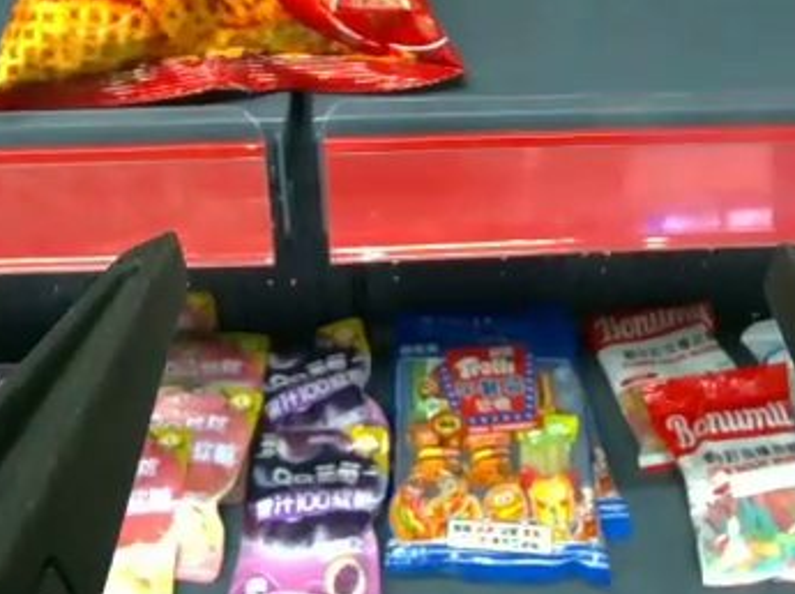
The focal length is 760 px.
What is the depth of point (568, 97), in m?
0.227
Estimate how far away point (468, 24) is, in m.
0.262
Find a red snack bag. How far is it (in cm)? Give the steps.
Pixel: (720, 413)
Edge pixels: (718, 374), (783, 578)
Apparent span = √((783 − 718)² + (578 − 374)²) = 214 px
Actual span ≈ 14.5 cm
Depth = focal length × actual span / apparent span = 760 × 14.5 / 214 = 51.5 cm
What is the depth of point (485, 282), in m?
0.602
